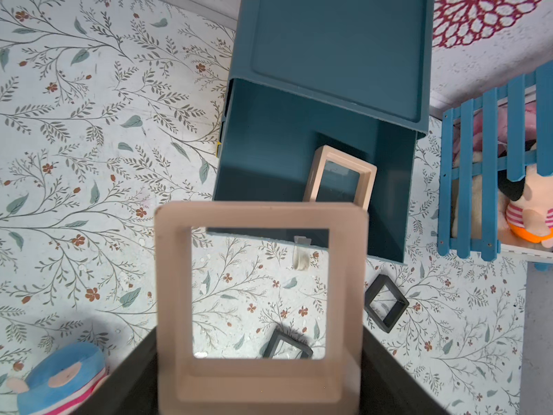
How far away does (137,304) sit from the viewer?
0.332 m

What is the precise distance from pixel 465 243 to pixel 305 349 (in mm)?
345

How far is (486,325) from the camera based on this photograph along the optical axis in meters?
0.518

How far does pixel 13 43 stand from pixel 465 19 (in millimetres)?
678

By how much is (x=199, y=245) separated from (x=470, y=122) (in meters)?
0.556

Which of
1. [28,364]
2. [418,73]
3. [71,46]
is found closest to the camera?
[418,73]

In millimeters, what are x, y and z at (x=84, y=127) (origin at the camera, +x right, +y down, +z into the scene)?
(-287, -112, 329)

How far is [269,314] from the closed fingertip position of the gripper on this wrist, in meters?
0.313

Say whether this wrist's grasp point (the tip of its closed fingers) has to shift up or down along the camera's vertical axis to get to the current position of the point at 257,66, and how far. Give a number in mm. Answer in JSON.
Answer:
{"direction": "up", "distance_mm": 153}

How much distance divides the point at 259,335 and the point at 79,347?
0.242 meters

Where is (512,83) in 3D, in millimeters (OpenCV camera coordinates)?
(397, -196, 412)

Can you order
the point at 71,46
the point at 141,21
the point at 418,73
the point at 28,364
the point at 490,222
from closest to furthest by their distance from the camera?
the point at 418,73, the point at 28,364, the point at 71,46, the point at 141,21, the point at 490,222

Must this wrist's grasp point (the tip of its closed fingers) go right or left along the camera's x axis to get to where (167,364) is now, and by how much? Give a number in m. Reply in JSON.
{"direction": "left", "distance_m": 0.029}

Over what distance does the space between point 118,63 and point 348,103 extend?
0.367 m

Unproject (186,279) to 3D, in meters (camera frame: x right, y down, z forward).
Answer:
(-0.030, 0.022, 0.076)

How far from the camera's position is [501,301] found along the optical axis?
0.535 meters

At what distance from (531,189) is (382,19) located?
0.393 meters

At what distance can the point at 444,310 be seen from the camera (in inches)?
19.24

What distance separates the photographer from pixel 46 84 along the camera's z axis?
320mm

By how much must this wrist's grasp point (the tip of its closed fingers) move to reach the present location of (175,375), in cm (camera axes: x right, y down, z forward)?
(-2.6, 0.0, -2.4)

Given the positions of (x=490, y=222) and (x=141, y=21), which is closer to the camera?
(x=141, y=21)

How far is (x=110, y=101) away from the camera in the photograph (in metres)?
0.342

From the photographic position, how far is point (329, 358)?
7.9 cm

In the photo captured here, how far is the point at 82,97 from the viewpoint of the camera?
332mm

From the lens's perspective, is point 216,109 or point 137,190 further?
point 216,109

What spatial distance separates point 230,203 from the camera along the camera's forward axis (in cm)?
6.8

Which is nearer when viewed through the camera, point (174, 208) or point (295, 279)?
point (174, 208)
